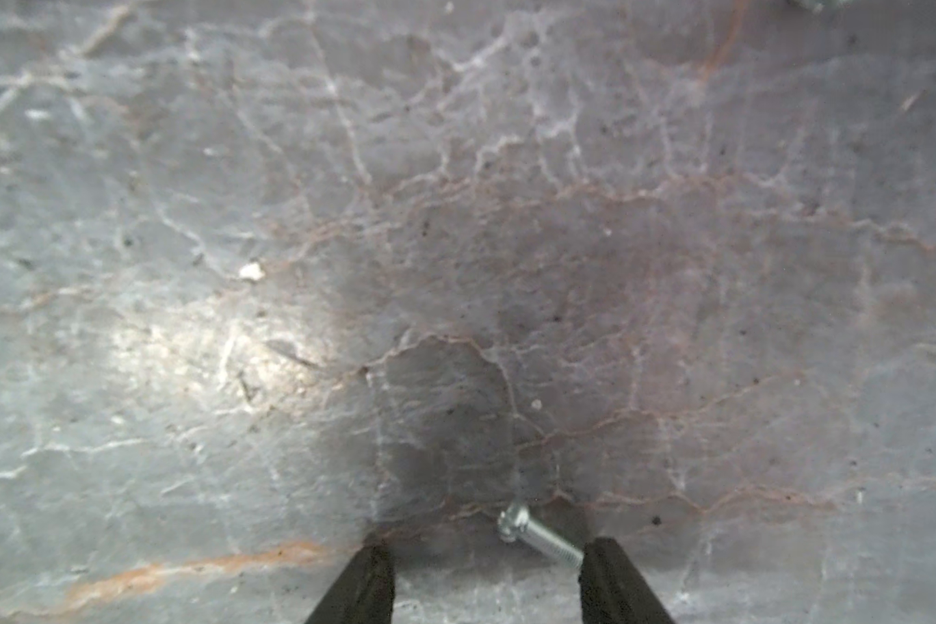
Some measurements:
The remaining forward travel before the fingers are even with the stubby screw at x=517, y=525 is 0.2 in.
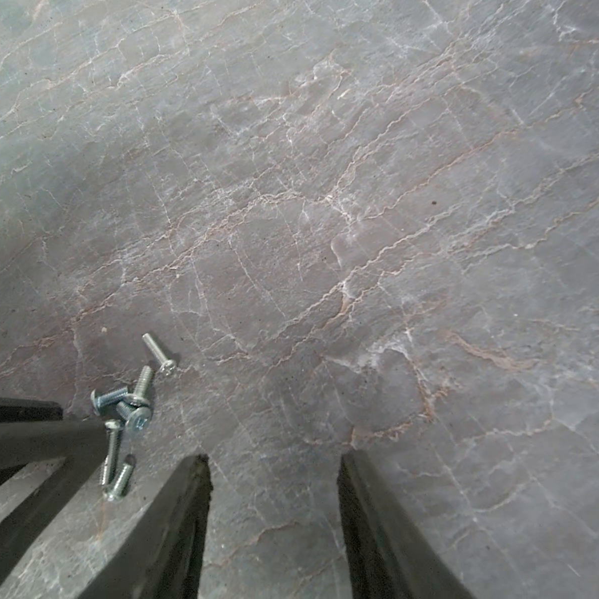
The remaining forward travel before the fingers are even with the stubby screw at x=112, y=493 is 1.1 in.
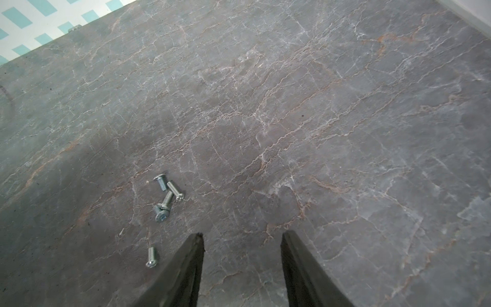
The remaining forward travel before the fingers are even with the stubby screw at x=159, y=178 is 3.2 in.
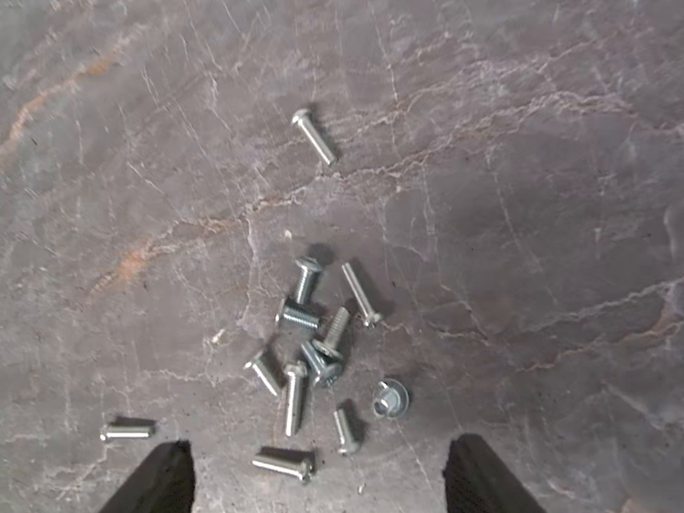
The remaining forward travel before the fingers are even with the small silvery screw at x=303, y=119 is 4.2 in.
